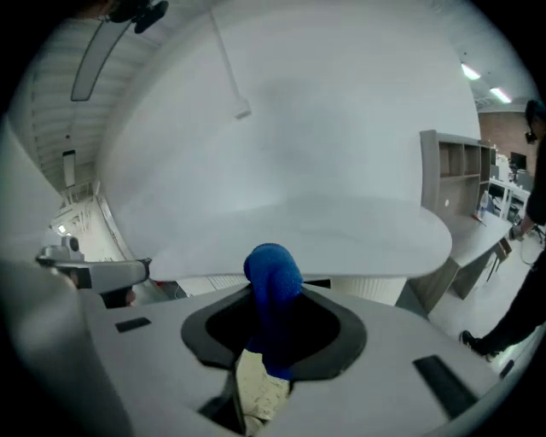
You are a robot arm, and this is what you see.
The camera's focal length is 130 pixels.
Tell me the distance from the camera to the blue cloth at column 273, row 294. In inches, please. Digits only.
3.4
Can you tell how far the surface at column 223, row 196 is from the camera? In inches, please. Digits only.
30.4
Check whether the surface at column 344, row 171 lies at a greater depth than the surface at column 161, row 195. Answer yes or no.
No
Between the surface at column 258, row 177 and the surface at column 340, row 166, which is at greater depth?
surface at column 258, row 177
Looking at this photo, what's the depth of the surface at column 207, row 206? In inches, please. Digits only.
32.4
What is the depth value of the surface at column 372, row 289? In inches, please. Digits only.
11.6
